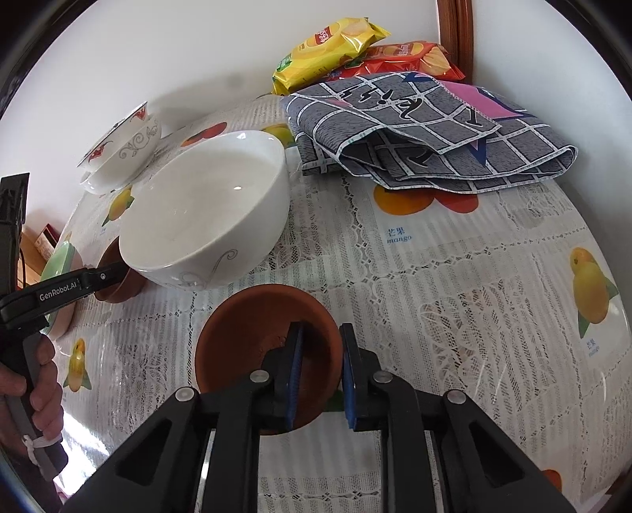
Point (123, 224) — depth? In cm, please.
Estimated at 12.4 cm.

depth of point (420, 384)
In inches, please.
The camera is 4.2 in from point (420, 384).

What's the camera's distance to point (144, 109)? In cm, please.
That's 26.6 cm.

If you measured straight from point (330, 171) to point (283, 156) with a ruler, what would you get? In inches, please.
Somewhere around 2.9 in.

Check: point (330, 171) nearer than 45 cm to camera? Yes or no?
yes

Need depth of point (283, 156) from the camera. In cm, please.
Maybe 12.1 cm.

